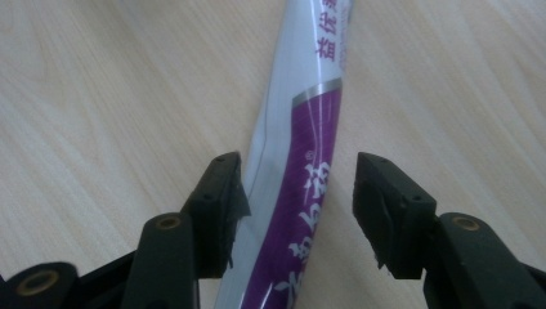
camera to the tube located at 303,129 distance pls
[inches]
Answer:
It's roughly 4 inches from the lens.
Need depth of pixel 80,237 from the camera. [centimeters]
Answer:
Close to 13 centimeters.
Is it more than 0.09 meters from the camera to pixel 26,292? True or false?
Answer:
false
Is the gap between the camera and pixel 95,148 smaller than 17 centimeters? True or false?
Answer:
true
